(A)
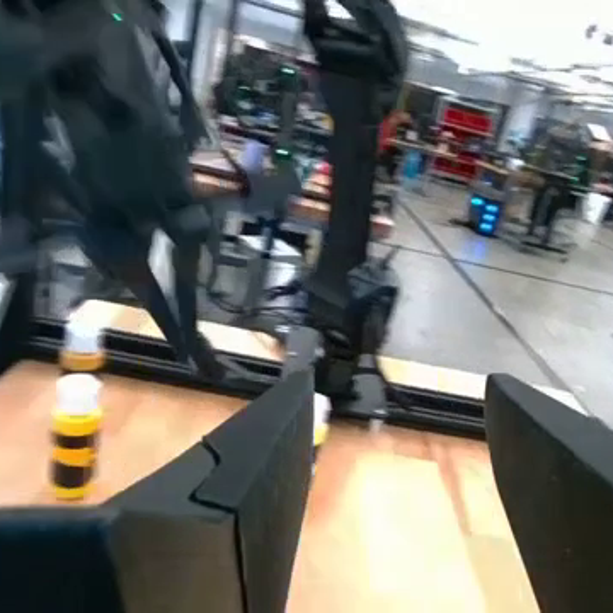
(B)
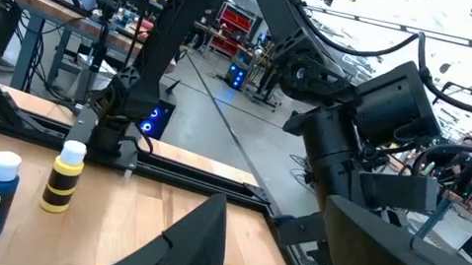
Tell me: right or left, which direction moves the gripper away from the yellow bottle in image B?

Right

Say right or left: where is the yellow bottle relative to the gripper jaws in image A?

Left

